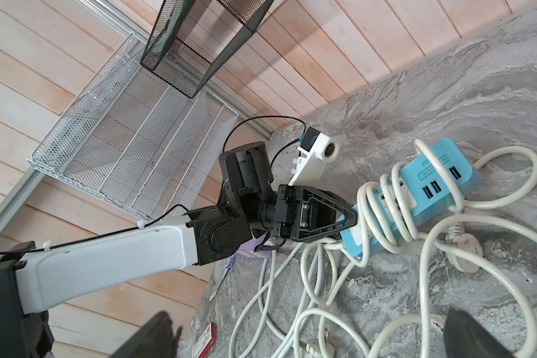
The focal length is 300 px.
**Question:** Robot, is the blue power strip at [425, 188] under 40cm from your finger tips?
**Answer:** yes

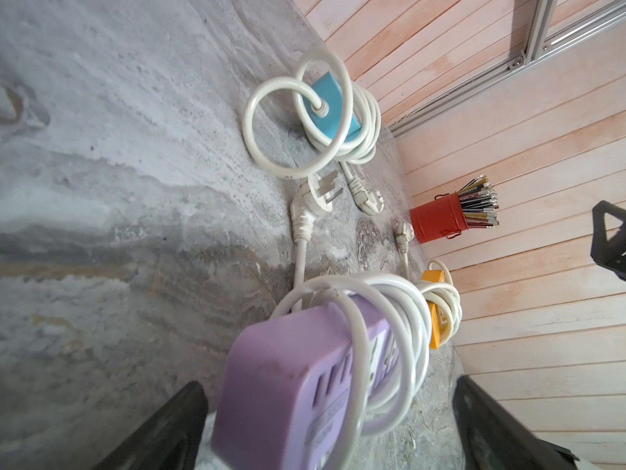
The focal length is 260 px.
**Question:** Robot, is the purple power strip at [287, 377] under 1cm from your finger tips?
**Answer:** no

